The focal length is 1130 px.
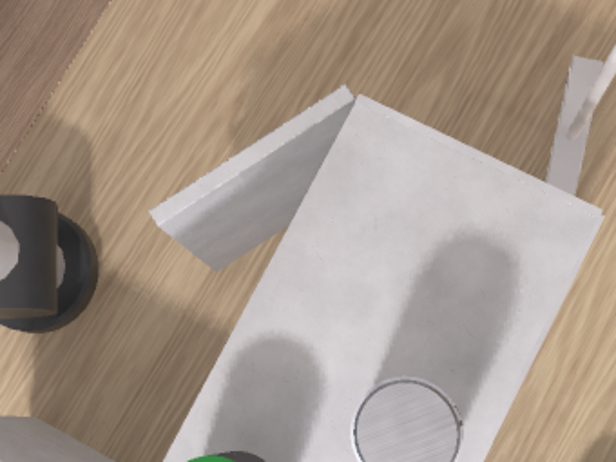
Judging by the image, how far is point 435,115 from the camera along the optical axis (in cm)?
113.1

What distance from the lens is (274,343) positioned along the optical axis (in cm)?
83.0

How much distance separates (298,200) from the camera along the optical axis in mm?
1046

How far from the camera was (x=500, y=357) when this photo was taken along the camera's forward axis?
81.5 cm

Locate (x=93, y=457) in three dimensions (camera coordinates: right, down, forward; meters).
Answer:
(-0.200, 0.211, 1.054)

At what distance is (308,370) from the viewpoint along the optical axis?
82.4 cm

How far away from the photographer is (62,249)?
3.622 ft

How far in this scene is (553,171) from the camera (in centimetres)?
109.9

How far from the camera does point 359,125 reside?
0.851 m

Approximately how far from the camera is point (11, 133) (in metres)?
1.941
